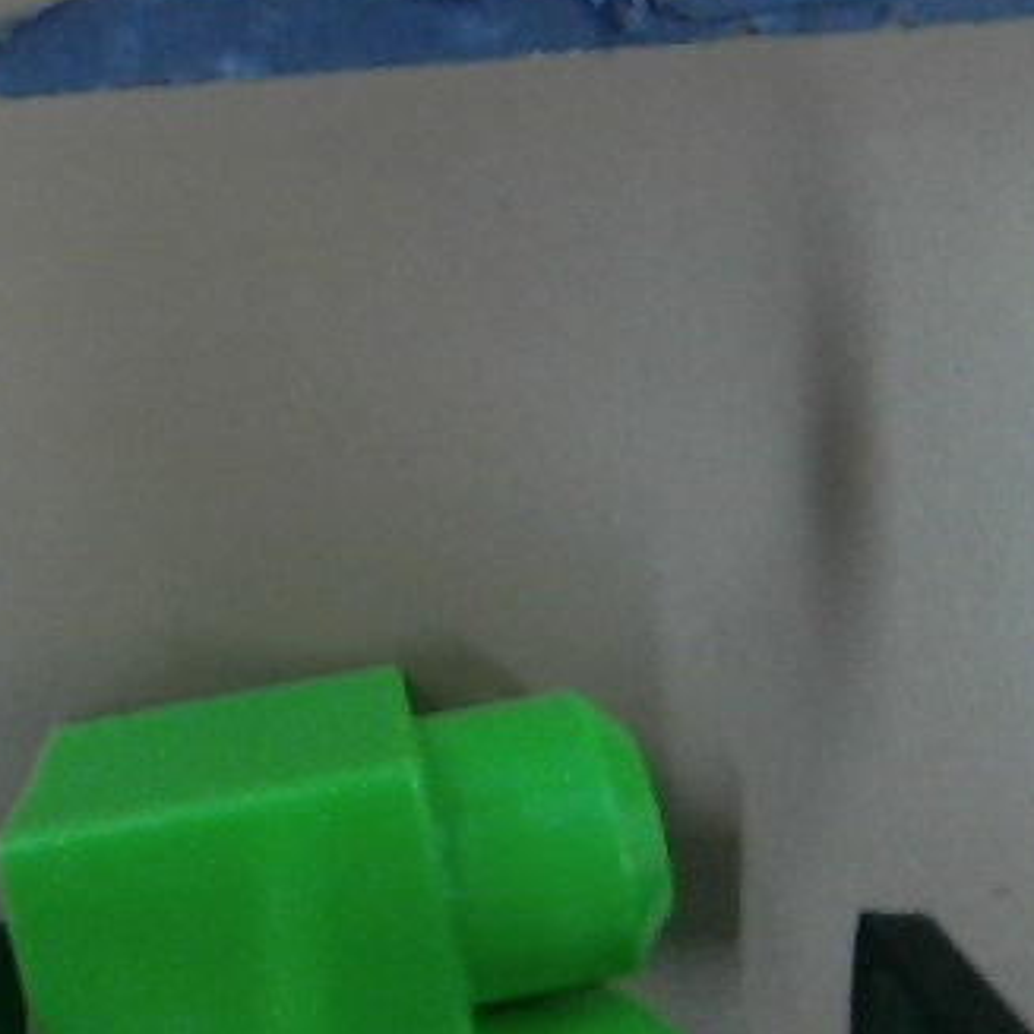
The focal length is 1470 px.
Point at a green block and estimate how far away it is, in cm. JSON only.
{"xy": [270, 893], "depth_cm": 12.6}
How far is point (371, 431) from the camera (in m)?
0.154
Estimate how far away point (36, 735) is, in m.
0.158
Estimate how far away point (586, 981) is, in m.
0.137
